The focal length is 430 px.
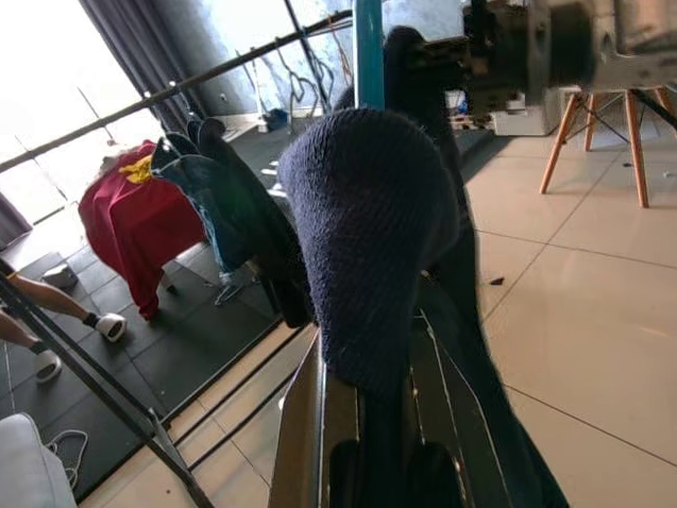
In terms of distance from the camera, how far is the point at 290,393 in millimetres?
73

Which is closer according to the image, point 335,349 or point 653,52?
point 335,349

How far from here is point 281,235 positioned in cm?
88.5

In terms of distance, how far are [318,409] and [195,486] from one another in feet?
3.42

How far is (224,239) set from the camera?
0.90 metres

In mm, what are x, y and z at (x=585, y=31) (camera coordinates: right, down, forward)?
(143, -129, 247)

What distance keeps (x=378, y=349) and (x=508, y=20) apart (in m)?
0.26

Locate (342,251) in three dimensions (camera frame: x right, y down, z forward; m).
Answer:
(0.001, 0.000, 0.073)

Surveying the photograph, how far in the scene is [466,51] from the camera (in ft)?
0.87

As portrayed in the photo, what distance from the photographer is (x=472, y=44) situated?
263mm

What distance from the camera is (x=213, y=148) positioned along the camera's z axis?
85.4 centimetres

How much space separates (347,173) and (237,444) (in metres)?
1.17

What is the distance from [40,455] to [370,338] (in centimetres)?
117.6

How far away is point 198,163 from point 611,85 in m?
0.72

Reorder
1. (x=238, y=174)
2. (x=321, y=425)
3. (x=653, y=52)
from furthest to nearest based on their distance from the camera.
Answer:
(x=238, y=174)
(x=653, y=52)
(x=321, y=425)

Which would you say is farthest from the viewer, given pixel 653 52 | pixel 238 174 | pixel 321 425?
pixel 238 174

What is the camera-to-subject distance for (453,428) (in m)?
0.07

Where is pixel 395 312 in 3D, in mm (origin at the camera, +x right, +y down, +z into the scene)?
(9, 10, 72)

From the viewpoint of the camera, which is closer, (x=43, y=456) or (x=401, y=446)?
(x=401, y=446)

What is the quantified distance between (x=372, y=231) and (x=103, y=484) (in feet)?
4.58

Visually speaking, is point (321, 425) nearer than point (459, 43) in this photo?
Yes

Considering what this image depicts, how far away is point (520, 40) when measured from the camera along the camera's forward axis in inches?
10.12

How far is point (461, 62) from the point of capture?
26.8 centimetres
